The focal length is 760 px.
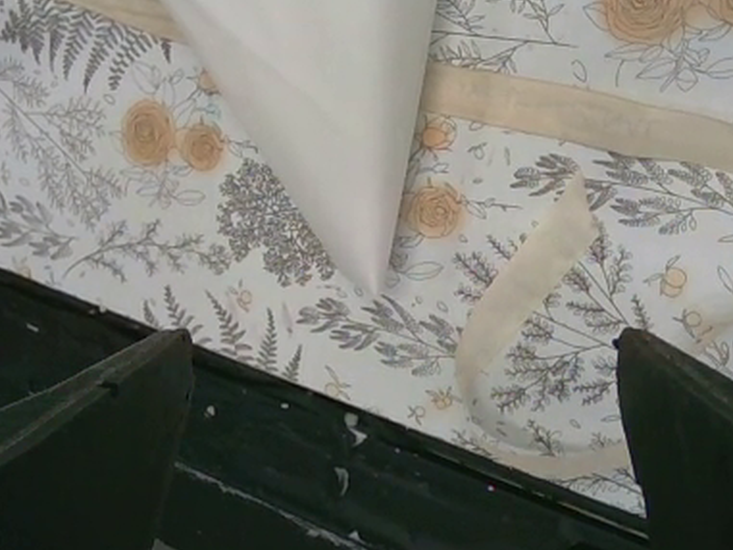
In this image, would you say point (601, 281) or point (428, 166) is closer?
point (601, 281)

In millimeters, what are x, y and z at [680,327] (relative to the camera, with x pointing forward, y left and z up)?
(337, -143, -24)

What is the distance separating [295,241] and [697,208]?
208mm

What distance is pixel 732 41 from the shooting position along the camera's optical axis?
31.4cm

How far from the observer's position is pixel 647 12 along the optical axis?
0.327m

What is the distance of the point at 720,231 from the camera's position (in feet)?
1.067

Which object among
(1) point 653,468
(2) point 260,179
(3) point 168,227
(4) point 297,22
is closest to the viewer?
(1) point 653,468

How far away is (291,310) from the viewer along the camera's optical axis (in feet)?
1.395

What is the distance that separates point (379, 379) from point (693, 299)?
16.4 cm

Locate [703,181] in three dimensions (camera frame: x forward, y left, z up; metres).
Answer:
(0.326, -0.150, 0.041)

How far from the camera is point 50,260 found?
1.641 feet

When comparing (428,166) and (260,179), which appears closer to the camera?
(428,166)

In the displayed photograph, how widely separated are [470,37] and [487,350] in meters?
0.155

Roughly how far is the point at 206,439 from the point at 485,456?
0.571ft

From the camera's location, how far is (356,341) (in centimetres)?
41.0

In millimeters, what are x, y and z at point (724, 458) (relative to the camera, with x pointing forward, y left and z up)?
(95, -46, -24)

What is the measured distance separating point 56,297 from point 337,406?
0.212 meters

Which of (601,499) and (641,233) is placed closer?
(641,233)

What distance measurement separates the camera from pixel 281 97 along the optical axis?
0.350 m

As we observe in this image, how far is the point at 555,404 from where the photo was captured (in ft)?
1.203

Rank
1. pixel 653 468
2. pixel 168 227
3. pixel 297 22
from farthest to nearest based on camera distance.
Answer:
pixel 168 227
pixel 297 22
pixel 653 468

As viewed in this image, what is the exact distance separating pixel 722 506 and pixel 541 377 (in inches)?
10.87

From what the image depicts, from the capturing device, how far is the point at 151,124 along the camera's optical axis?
453mm
